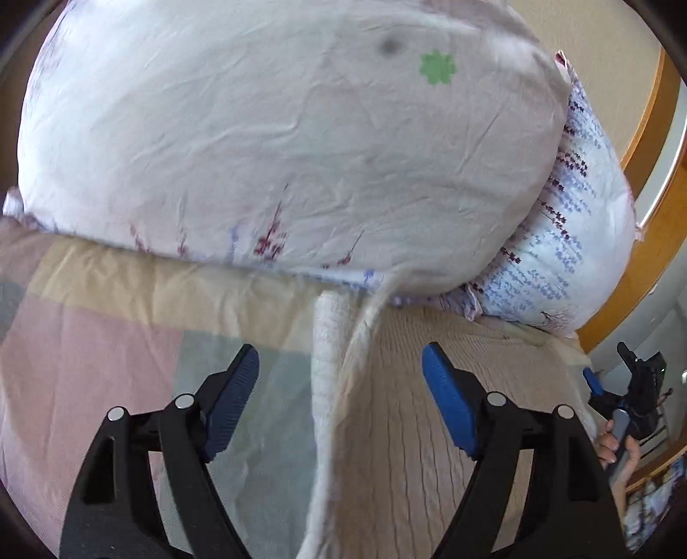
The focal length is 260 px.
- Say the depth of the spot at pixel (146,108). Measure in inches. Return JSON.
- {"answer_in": 3.4}
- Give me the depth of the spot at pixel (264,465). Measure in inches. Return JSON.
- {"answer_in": 4.8}
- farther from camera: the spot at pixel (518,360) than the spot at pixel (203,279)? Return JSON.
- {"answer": true}
